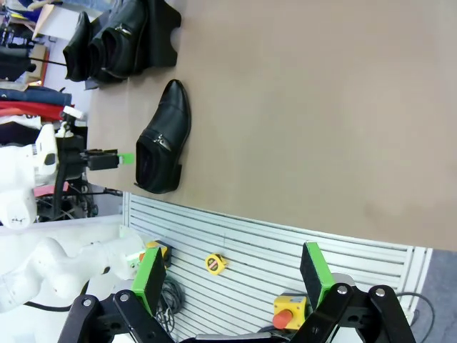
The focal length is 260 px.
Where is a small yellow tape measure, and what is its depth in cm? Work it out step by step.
Position in the image: (215, 262)
Edge pixels: (207, 256), (222, 270)
Span in the image = √((222 - 207)² + (270 - 256)²) = 21 px
Real span ≈ 5.8 cm
Depth = focal length · real span / span in the image = 260 · 5.8 / 21 = 71.8 cm
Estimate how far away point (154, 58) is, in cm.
57.2
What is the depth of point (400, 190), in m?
0.344
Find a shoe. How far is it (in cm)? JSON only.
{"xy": [161, 142], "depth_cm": 55.0}
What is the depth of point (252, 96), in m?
0.497
